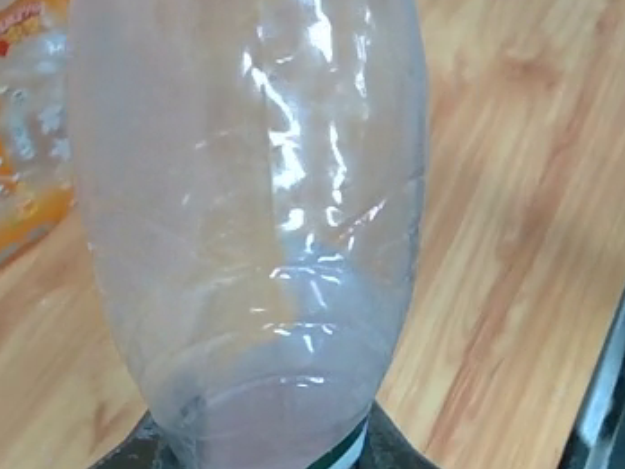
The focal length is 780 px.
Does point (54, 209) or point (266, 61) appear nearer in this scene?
point (266, 61)

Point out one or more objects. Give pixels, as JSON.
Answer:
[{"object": "clear bottle", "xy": [252, 139]}]

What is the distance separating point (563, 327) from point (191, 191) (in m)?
0.377

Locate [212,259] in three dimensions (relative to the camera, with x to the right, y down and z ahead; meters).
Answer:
(-0.013, 0.003, 0.100)

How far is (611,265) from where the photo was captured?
47.3 centimetres

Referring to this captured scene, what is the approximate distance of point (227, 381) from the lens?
0.101 metres

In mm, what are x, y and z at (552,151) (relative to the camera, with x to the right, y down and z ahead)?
(149, -51, 498)

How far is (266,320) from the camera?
3.98 inches

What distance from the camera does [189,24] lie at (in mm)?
100

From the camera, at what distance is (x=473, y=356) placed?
41.0 centimetres

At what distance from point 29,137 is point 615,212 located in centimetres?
35.2

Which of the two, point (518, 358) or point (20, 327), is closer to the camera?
point (20, 327)

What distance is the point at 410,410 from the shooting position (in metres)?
0.384

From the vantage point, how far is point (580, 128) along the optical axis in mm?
518

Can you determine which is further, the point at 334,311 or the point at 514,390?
the point at 514,390

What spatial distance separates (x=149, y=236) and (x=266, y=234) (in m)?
0.016

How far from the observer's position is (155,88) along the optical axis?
0.101 metres

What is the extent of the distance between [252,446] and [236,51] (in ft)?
0.166
